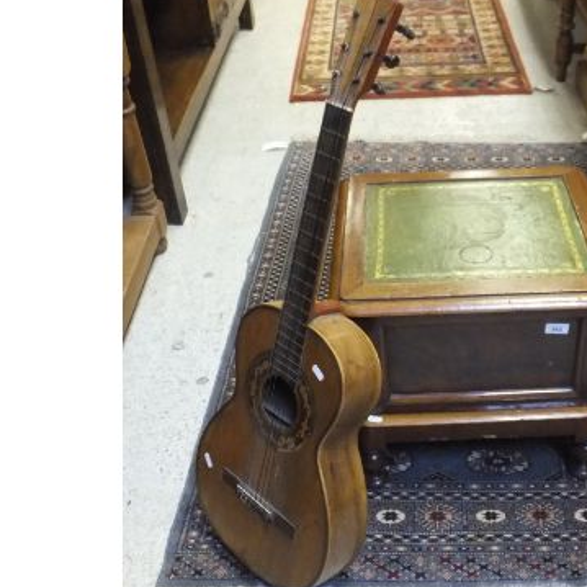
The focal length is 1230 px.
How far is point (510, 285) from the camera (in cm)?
192.1
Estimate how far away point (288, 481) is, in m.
1.85
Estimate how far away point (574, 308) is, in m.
1.90
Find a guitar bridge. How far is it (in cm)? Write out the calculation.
Location: (257, 502)
Opposite edges: (223, 471), (293, 533)
Size in pixels = sqrt((293 - 223)**2 + (533 - 471)**2) = 94 px
Real size ~ 14.4 cm
Distance from the camera = focal length * real size / size in pixels = 1230 * 14.4 / 94 = 188.4 cm
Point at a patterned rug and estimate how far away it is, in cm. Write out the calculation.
Location: (460, 479)
Opposite edges: (306, 143), (525, 581)
Size in pixels = sqrt((525 - 306)**2 + (581 - 143)**2) = 490 px
Real size ~ 81.7 cm
Distance from the camera = focal length * real size / size in pixels = 1230 * 81.7 / 490 = 205.1 cm
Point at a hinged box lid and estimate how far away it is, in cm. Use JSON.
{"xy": [474, 242], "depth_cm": 202.2}
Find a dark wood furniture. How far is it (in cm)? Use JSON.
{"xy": [481, 304], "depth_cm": 190.4}
